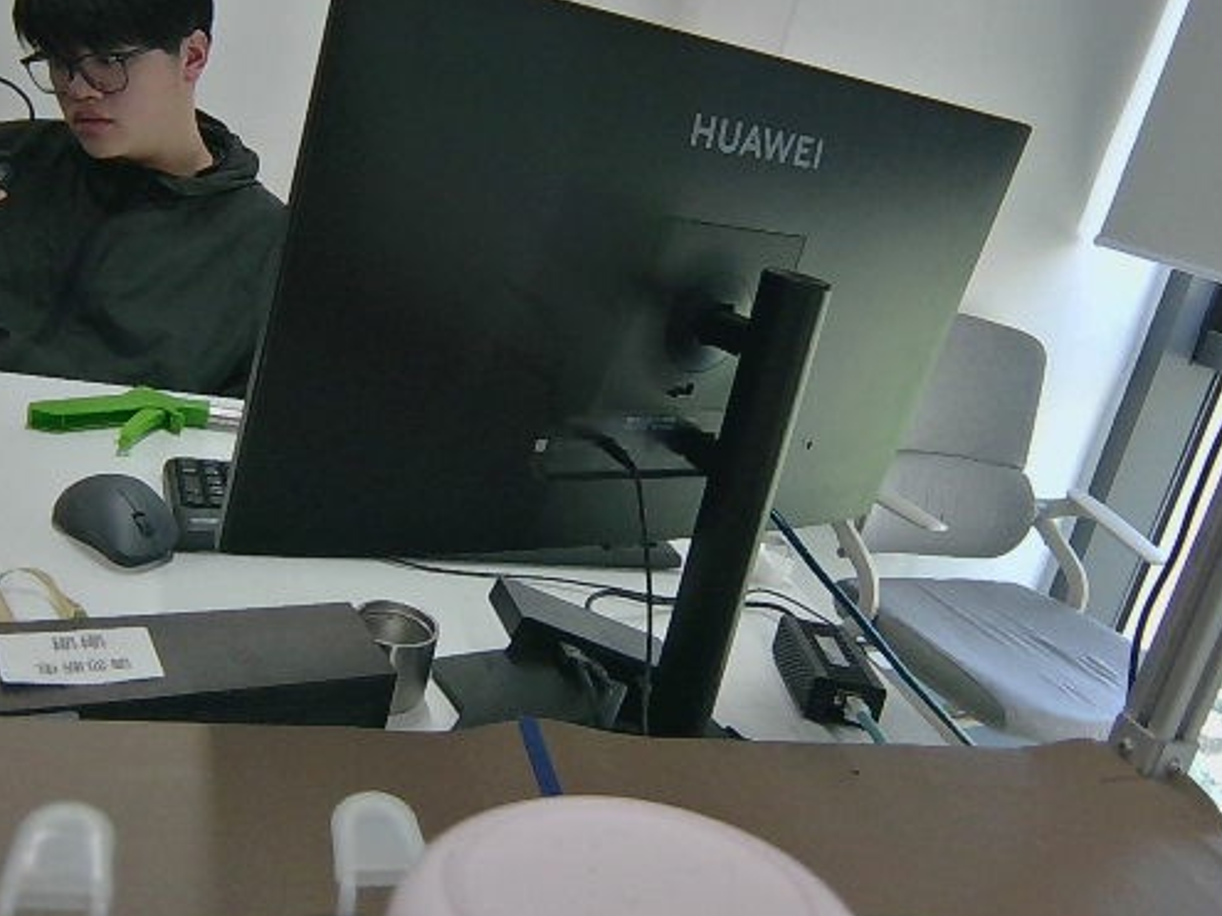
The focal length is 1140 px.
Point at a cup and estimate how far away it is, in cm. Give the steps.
Pixel: (408, 633)
Edge pixels: (393, 602), (423, 698)
Span in the image = √((423 − 393)² + (698 − 602)²) = 101 px
Physical span ≈ 6.5 cm
Depth = focal length × physical span ÷ span in the image = 1140 × 6.5 ÷ 101 = 73.4 cm
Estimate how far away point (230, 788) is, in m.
0.478
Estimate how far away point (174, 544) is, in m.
0.845
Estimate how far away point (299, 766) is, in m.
0.501
